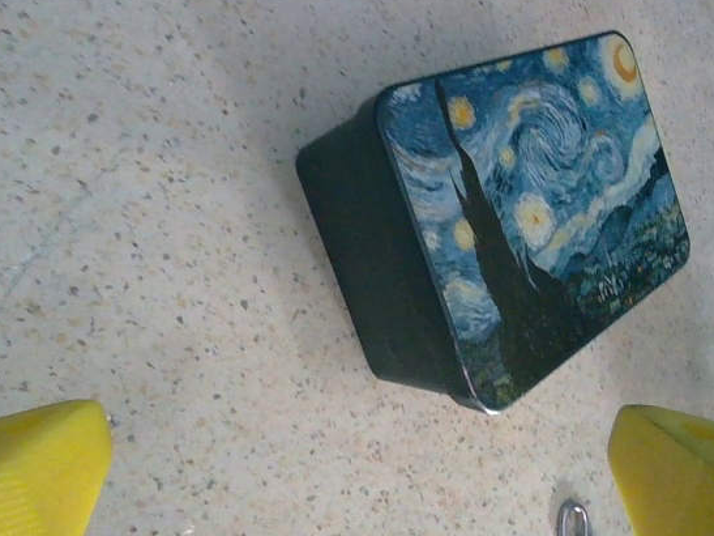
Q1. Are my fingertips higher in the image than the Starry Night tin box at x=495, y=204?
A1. no

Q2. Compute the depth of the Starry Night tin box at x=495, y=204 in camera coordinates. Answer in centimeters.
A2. 20.0 cm

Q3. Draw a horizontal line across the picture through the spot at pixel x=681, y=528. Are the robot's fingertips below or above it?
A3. above

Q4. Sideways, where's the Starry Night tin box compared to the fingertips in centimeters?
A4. right by 5.3 cm

